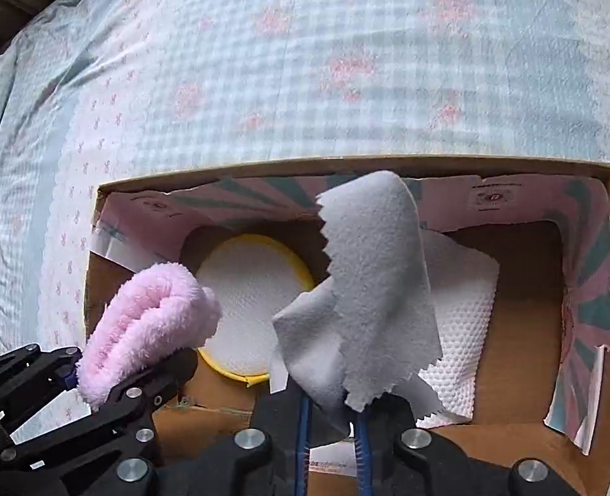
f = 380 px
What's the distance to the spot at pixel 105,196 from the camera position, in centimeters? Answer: 24.4 cm
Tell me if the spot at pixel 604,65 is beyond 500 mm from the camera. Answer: no
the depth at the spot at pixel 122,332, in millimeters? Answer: 156 mm
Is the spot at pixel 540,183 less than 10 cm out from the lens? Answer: no
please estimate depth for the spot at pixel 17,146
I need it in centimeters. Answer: 53.3 cm
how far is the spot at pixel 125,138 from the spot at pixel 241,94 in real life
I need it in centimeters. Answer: 15.9 cm
